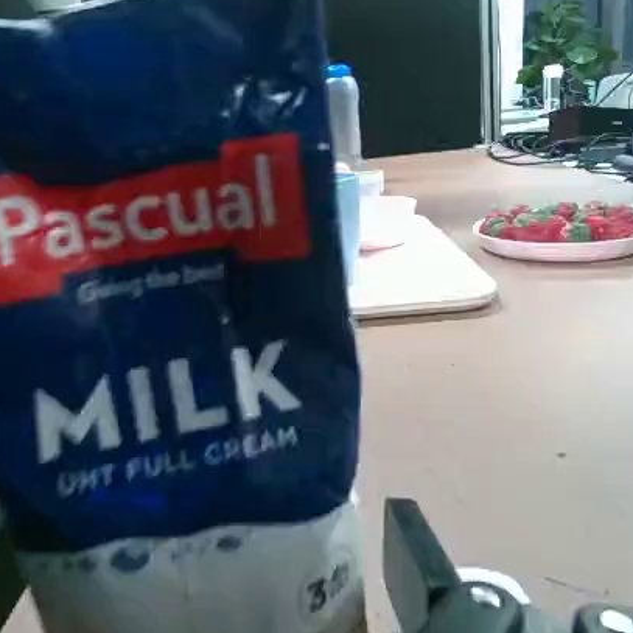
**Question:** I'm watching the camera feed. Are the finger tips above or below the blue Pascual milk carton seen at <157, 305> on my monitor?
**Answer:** Below.

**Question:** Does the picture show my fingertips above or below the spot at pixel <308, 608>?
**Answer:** Above.

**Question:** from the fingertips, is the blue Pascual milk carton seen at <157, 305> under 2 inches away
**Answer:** No.

